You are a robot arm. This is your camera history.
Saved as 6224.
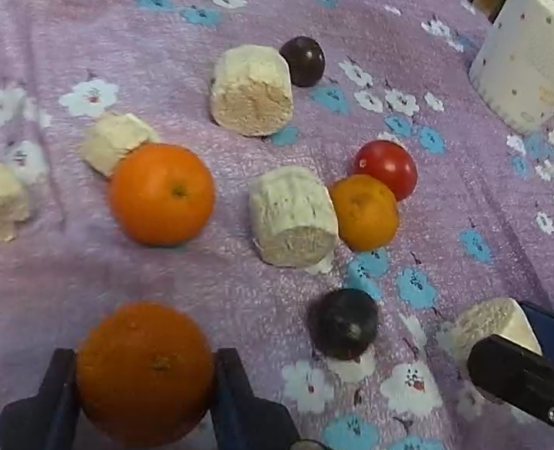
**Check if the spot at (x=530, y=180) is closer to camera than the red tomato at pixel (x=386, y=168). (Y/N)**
N

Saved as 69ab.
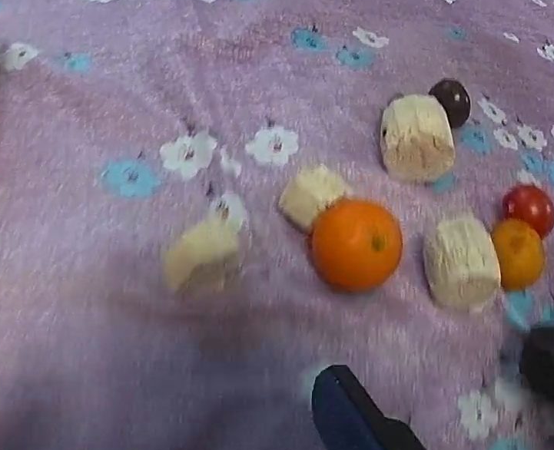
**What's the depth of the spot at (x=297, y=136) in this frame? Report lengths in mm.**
I'd estimate 225 mm.

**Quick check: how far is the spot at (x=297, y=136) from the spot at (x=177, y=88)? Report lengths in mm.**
That's roughly 64 mm.

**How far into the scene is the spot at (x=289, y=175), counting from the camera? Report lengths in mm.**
About 210 mm from the camera.

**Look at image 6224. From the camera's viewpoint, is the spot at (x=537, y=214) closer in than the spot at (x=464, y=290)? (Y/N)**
N

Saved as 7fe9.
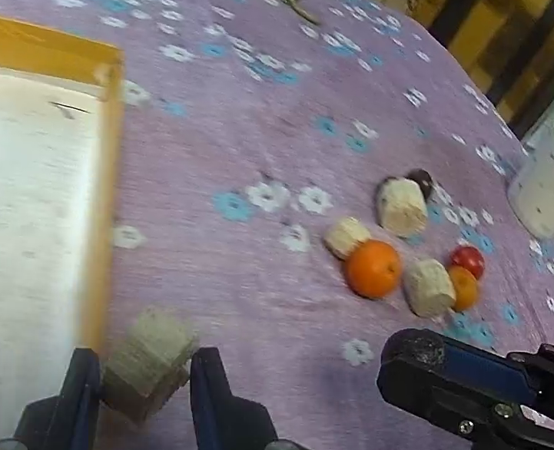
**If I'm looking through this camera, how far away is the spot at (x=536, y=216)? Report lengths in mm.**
Its depth is about 484 mm.

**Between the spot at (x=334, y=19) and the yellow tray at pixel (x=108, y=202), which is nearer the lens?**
the yellow tray at pixel (x=108, y=202)

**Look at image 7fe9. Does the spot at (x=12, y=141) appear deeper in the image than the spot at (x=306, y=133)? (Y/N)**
N

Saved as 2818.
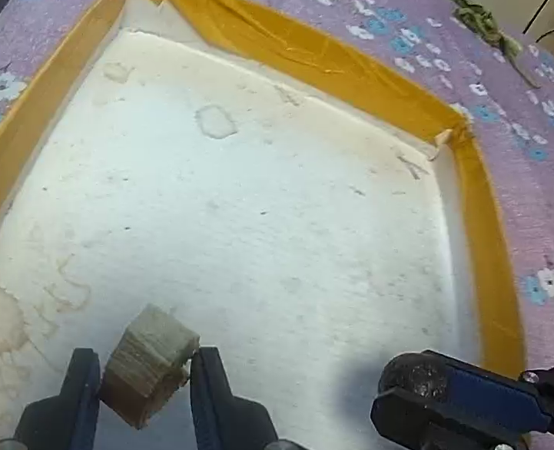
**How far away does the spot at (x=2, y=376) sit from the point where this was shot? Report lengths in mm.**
About 125 mm from the camera.

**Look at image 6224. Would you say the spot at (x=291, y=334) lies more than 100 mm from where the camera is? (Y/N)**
Y

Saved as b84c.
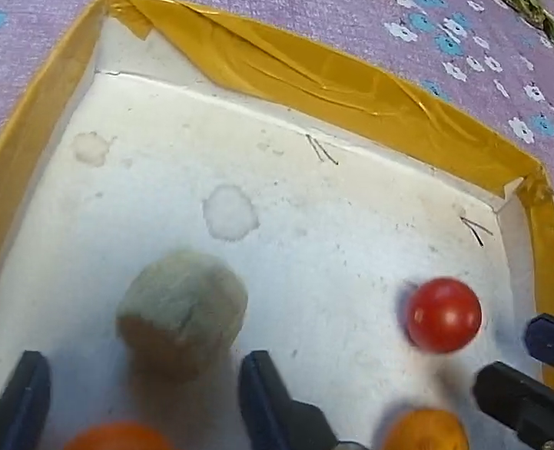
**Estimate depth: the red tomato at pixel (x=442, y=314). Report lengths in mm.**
Around 165 mm.

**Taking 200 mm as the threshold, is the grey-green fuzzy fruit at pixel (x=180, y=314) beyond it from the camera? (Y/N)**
N

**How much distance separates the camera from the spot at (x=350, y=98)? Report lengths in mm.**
Estimated at 203 mm.

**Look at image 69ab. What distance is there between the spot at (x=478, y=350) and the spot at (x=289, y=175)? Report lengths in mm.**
About 113 mm, straight-line.

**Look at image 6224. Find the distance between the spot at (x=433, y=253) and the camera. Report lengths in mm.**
Depth: 225 mm.

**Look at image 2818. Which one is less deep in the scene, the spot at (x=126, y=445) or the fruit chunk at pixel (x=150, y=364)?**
The fruit chunk at pixel (x=150, y=364), I think.

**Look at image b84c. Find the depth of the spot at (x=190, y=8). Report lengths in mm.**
Depth: 169 mm.

